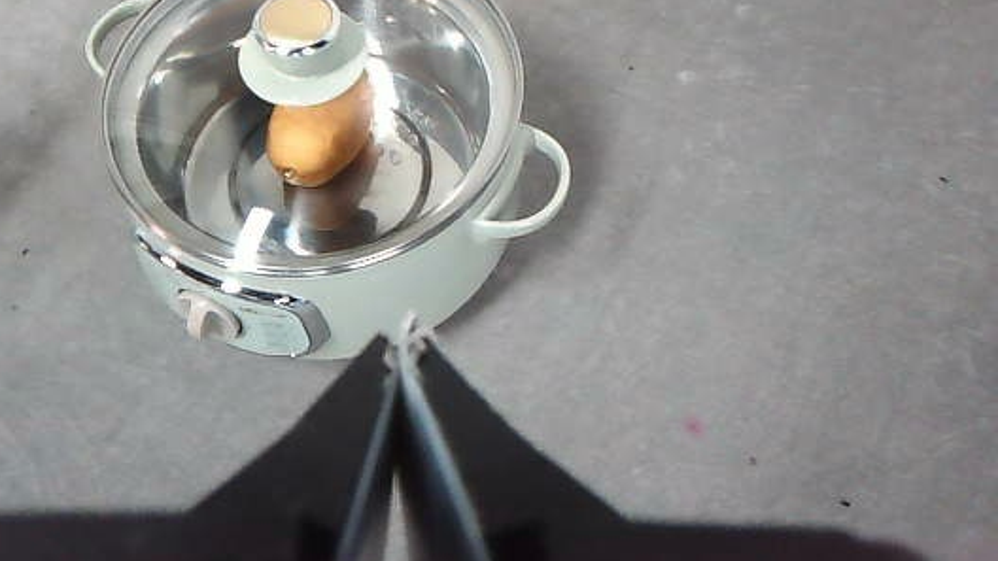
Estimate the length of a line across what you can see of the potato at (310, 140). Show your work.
Actual span ~ 6.8 cm
Opposite edges: (268, 156), (372, 119)
Span in the image = sqrt((372 - 268)**2 + (156 - 119)**2) = 110 px
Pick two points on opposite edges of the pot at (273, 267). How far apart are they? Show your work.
Actual span ~ 23.0 cm
Opposite edges: (135, 224), (519, 58)
Span in the image = sqrt((519 - 135)**2 + (224 - 58)**2) = 418 px
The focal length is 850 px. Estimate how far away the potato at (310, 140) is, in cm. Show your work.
Depth = focal length * actual span / span in the image = 850 * 6.8 / 110 = 52.5 cm
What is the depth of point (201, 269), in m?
0.439
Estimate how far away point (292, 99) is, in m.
0.443
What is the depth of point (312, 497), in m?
0.082
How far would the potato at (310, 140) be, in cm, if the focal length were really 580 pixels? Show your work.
Depth = focal length * actual span / span in the image = 580 * 6.8 / 110 = 35.9 cm
